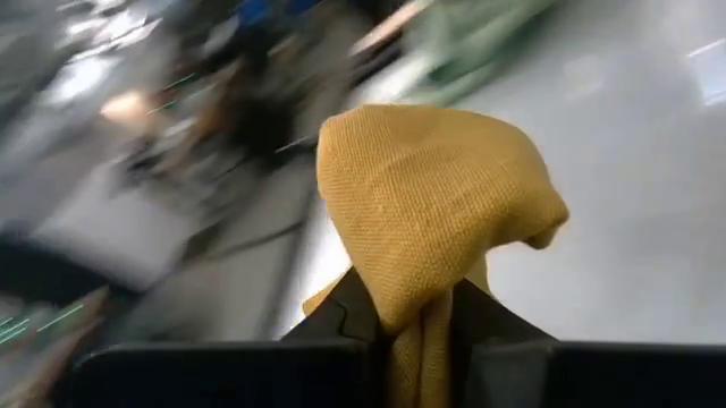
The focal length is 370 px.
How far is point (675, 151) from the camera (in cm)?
21.1
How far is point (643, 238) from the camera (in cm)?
20.0
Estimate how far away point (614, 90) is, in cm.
26.1
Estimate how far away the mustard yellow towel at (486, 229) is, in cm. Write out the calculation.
Physical span ≈ 4.8 cm
Edge pixels: (359, 271), (564, 204)
Apparent span = √((564 - 359)² + (271 - 204)²) = 216 px
Distance from the camera = focal length · physical span / apparent span = 370 · 4.8 / 216 = 8.2 cm
